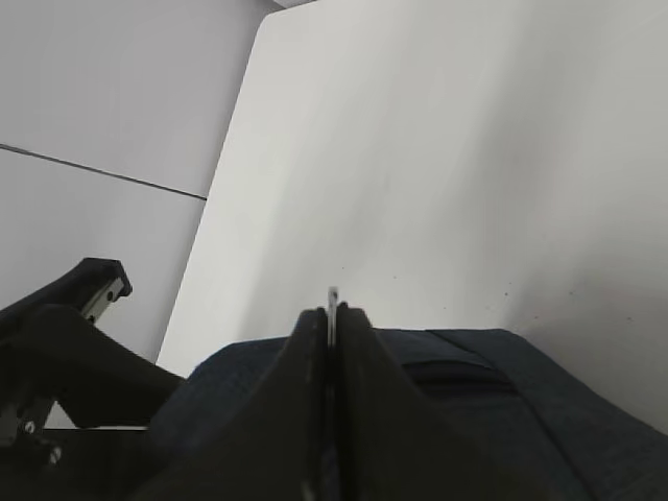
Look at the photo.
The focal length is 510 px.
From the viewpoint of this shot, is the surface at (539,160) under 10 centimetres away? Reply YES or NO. NO
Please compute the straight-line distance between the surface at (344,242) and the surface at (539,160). 18.5 centimetres
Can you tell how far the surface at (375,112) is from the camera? 44.0 centimetres
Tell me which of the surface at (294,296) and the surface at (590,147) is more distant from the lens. The surface at (294,296)
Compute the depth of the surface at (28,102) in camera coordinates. 65.0 centimetres
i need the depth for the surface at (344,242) 43.2 centimetres
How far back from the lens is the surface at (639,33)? 25.7 centimetres
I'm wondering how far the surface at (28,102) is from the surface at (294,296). 44.5 centimetres
